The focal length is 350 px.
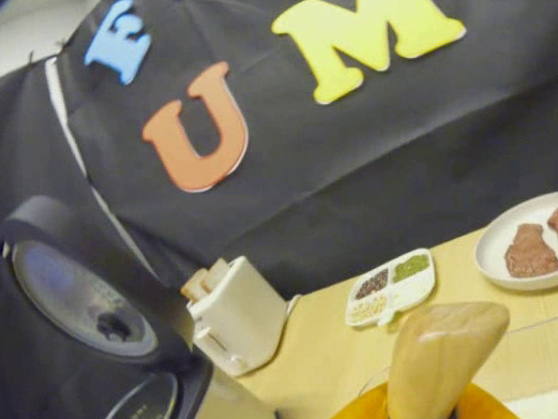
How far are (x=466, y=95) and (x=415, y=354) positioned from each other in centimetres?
65.0

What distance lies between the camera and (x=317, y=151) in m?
0.722

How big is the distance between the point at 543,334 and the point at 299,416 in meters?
0.313

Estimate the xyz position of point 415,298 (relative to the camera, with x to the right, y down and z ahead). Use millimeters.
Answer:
(182, 140, 430)

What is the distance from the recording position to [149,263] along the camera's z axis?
916mm

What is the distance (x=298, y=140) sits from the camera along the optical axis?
73.0 centimetres

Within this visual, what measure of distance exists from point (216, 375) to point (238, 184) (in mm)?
539

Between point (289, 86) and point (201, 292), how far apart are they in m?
0.492

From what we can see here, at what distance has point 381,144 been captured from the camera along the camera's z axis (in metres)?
0.669

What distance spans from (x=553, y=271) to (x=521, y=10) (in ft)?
1.912

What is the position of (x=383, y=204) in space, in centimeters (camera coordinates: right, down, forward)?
(22.0, -1.4, 70.1)

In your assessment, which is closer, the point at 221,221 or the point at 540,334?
the point at 540,334

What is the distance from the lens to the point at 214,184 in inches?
31.89

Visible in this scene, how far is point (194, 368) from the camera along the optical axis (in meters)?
0.327

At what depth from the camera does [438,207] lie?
0.657 m

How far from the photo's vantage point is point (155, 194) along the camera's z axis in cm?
86.3

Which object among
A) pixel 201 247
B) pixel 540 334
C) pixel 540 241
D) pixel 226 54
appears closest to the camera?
pixel 540 334

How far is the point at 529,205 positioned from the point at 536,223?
0.044m

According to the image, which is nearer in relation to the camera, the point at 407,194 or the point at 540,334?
the point at 540,334

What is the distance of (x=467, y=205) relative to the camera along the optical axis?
24.73 inches

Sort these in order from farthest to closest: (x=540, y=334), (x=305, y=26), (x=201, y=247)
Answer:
(x=201, y=247) > (x=305, y=26) > (x=540, y=334)

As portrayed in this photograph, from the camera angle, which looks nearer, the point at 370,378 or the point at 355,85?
the point at 370,378

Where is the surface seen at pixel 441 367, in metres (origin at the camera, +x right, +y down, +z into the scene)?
(0.042, 0.050, 0.078)
